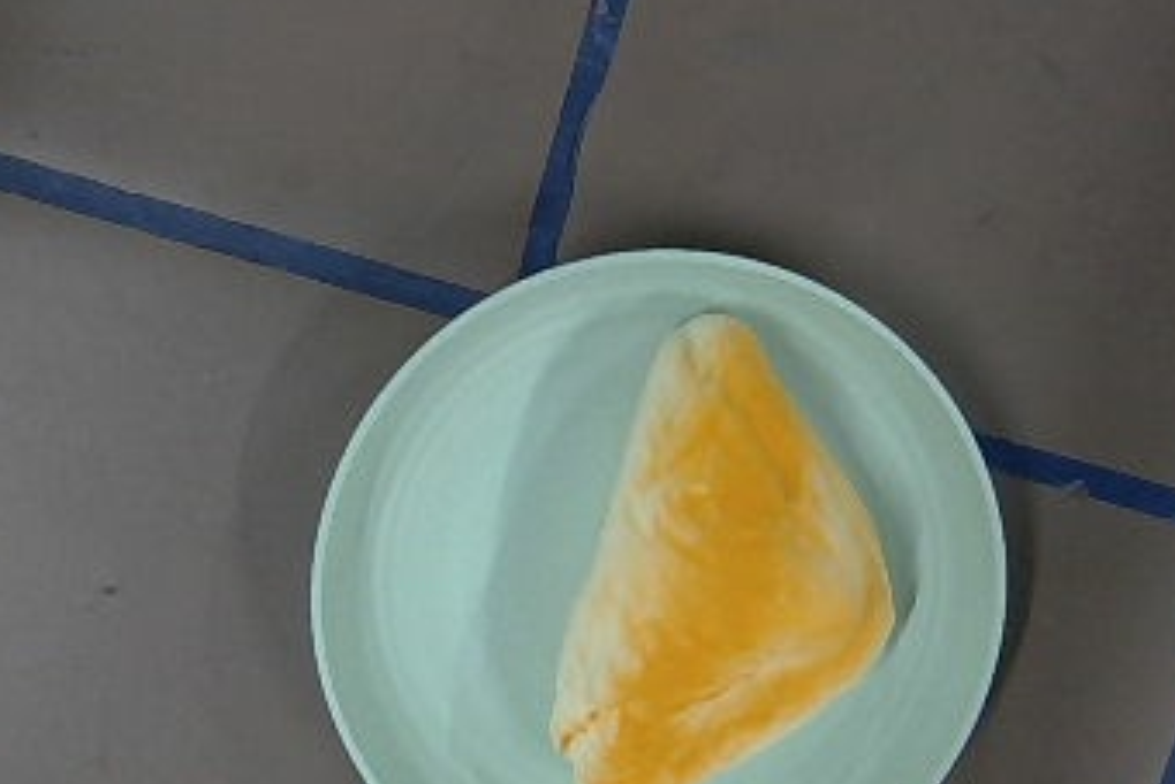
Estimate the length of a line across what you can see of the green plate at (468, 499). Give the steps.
Real size ≈ 20.2 cm
Edges: (312, 588), (1003, 588)
Apparent size = 1003 - 312 = 691 px
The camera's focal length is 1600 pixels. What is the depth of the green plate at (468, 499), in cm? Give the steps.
Depth = focal length * real size / apparent size = 1600 * 20.2 / 691 = 46.8 cm
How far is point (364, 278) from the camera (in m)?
0.463
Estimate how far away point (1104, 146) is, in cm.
47.5
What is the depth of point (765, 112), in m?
0.466
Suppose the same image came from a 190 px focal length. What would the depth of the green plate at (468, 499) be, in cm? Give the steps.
Depth = focal length * real size / apparent size = 190 * 20.2 / 691 = 5.6 cm
